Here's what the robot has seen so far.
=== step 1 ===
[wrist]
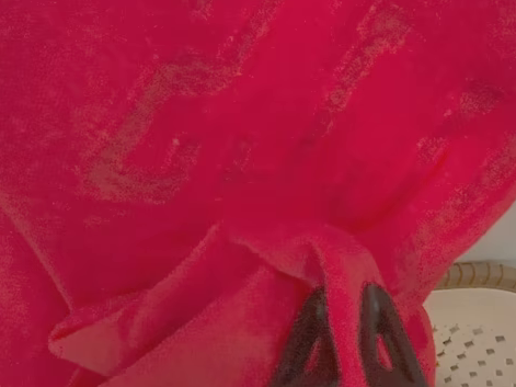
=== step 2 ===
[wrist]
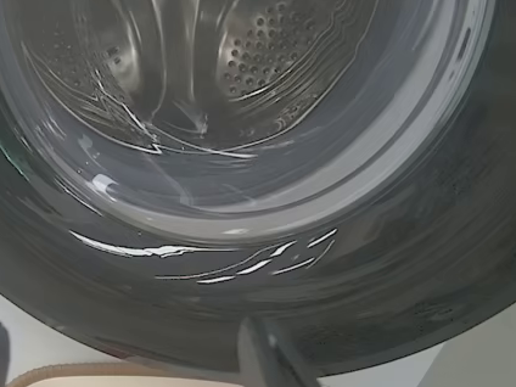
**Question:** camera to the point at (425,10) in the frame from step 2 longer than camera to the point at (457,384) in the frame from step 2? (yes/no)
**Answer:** no

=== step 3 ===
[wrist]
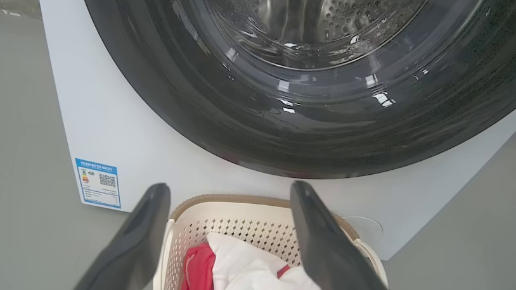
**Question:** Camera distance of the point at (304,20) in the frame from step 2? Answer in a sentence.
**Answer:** In camera coordinates, the point at (304,20) in the frame from step 2 has a depth of 0.481 m.

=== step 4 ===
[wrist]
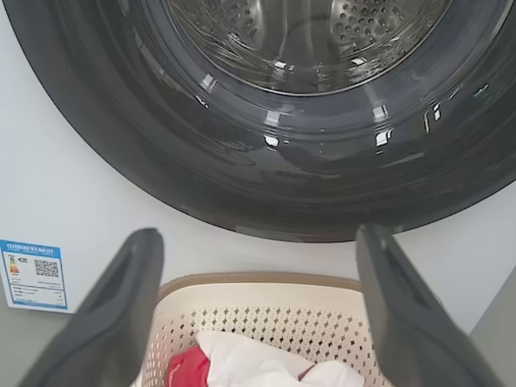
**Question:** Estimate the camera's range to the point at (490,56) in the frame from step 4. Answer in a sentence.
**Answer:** The range from the camera to the point at (490,56) in the frame from step 4 is 0.442 m.

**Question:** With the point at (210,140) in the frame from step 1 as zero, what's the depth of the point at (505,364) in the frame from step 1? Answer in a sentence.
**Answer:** The additional distance from the camera to the point at (505,364) in the frame from step 1, beyond the point at (210,140) in the frame from step 1, is 0.152 m.

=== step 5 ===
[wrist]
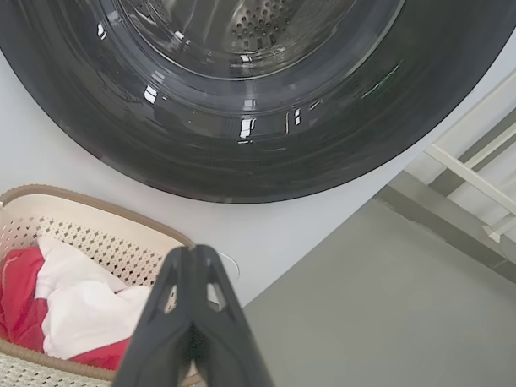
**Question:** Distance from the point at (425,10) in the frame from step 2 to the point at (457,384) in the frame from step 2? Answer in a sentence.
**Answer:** Taking depth into account, the point at (457,384) in the frame from step 2 and the point at (425,10) in the frame from step 2 are 0.706 m apart.

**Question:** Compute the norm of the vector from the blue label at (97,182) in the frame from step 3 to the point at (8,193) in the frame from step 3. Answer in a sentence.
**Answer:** Between the blue label at (97,182) in the frame from step 3 and the point at (8,193) in the frame from step 3, the distance is 0.163 m.

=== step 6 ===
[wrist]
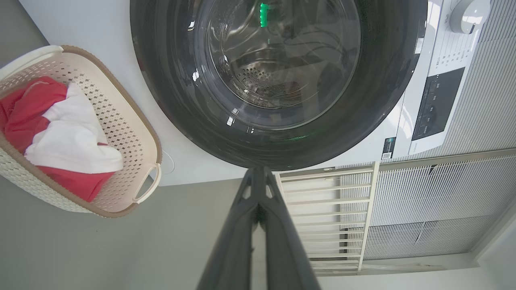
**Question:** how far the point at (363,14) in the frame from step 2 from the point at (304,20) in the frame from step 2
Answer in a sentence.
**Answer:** distance from the point at (363,14) in the frame from step 2 to the point at (304,20) in the frame from step 2 is roughly 0.043 m

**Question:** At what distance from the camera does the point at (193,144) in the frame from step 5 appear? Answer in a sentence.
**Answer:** From where the picture was taken, the point at (193,144) in the frame from step 5 is about 0.496 m away.

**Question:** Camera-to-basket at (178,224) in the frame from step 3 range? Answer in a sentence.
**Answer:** The camera depth at the basket at (178,224) in the frame from step 3 is 0.456 m.

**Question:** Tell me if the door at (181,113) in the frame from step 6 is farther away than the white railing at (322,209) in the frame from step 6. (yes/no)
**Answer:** no

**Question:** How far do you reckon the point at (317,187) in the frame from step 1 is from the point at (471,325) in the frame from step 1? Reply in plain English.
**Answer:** Straight-line distance, the point at (317,187) in the frame from step 1 to the point at (471,325) in the frame from step 1: 0.193 m.

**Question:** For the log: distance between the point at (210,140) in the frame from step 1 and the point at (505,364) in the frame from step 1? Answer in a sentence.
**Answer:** The distance of the point at (210,140) in the frame from step 1 from the point at (505,364) in the frame from step 1 is about 0.252 m.

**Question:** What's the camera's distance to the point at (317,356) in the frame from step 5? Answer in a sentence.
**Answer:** Measured from the camera, the point at (317,356) in the frame from step 5 is 0.894 m away.

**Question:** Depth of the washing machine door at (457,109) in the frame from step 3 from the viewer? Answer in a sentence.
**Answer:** The washing machine door at (457,109) in the frame from step 3 is at a depth of 0.387 m.

